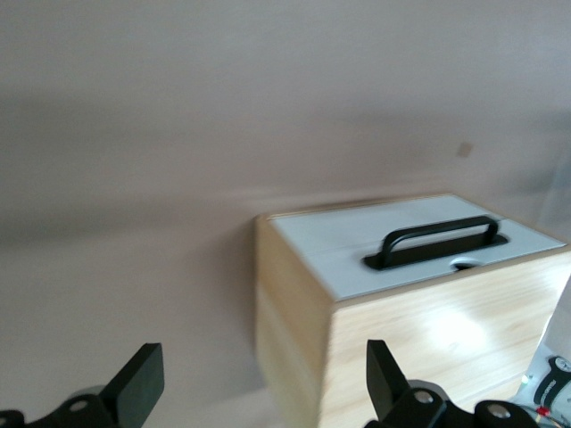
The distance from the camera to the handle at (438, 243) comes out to 385 mm.
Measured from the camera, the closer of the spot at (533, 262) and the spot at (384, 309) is the spot at (384, 309).
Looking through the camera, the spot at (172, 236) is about 420 mm away.
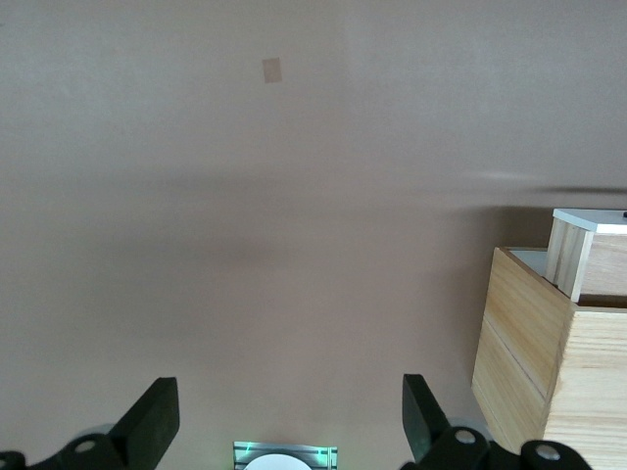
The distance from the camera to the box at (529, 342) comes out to 451 mm.
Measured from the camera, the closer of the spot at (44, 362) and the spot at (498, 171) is the spot at (498, 171).
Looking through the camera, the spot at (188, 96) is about 519 mm away.
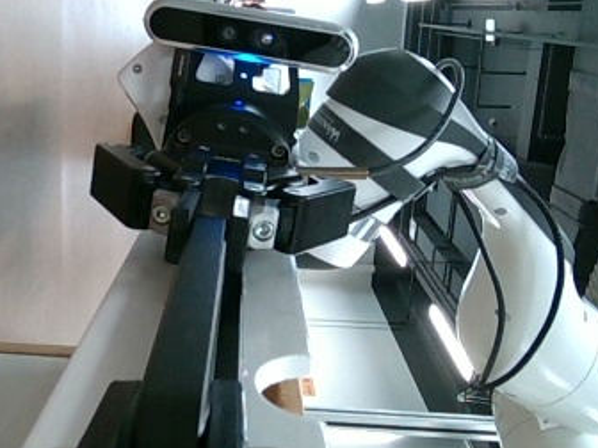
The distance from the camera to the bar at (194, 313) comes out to 175 mm.
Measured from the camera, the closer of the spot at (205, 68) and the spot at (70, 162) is the spot at (205, 68).
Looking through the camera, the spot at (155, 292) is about 253 mm away.
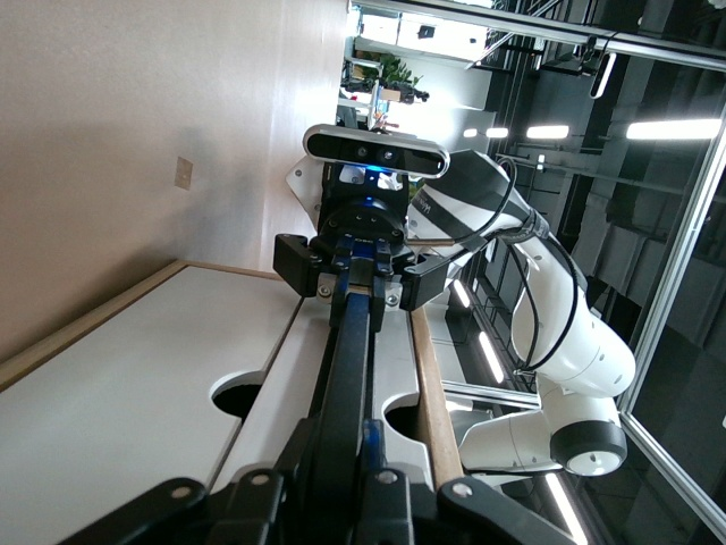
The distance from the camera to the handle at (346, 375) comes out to 167 mm.
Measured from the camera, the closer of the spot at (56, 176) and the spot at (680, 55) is the spot at (56, 176).
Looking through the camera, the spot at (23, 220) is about 200 mm away.
